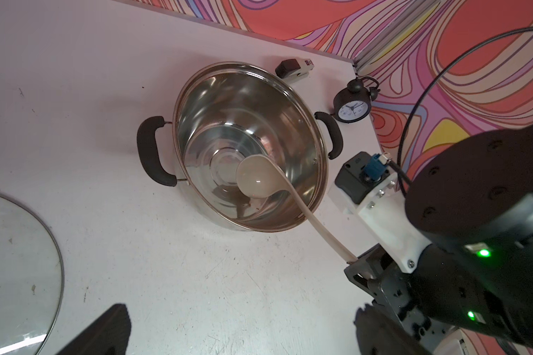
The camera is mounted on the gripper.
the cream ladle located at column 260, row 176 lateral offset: right 28 millimeters
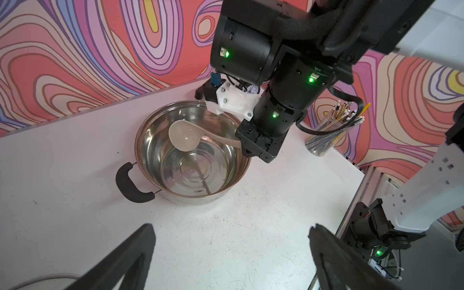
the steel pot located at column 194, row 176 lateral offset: left 106 millimeters
